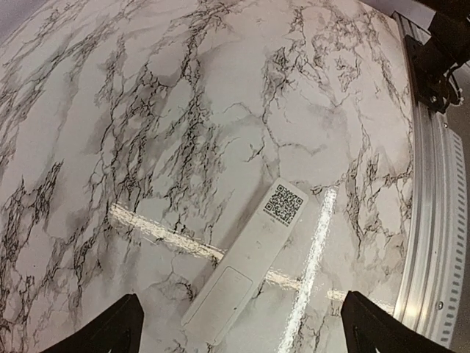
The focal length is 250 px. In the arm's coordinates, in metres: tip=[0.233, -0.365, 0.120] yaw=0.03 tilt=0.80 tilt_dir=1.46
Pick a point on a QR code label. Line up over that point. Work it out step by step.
QR code label: at (283, 206)
Going straight down, the gripper lands at: (226, 294)
Offset right in the image: about 0.047 m
Offset up in the image: about 0.071 m
Image right, in the arm's axes = (cos(yaw), sin(yaw)) = (cos(0.03), sin(0.03)) = (1.000, 0.030)
Image up, in the arm's axes = (-sin(yaw), cos(yaw)) = (-0.030, 1.000)
Move = offset right * image right + offset up * image up = 0.047 * (1.000, 0.030) + 0.071 * (-0.030, 1.000) = (0.045, 0.072) m
New position = tip + move = (0.233, -0.365) + (0.045, 0.072) = (0.278, -0.293) m
Length of the move = sqrt(0.045^2 + 0.072^2) = 0.085 m
Lined up before the move (within 0.02 m)? 0.085 >= 0.02, so no
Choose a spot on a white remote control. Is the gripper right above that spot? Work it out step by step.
White remote control: at (216, 308)
Going straight down, the gripper lands at: (226, 294)
Offset right in the image: about -0.008 m
Offset up in the image: about -0.012 m
Image right, in the arm's axes = (cos(yaw), sin(yaw)) = (cos(0.03), sin(0.03)) = (1.000, 0.030)
Image up, in the arm's axes = (-sin(yaw), cos(yaw)) = (-0.030, 1.000)
Move = offset right * image right + offset up * image up = -0.008 * (1.000, 0.030) + (-0.012) * (-0.030, 1.000) = (-0.008, -0.012) m
New position = tip + move = (0.233, -0.365) + (-0.008, -0.012) = (0.225, -0.377) m
Length of the move = sqrt((-0.008)^2 + (-0.012)^2) = 0.014 m
Lined up (within 0.02 m)? 0.014 < 0.02, so yes
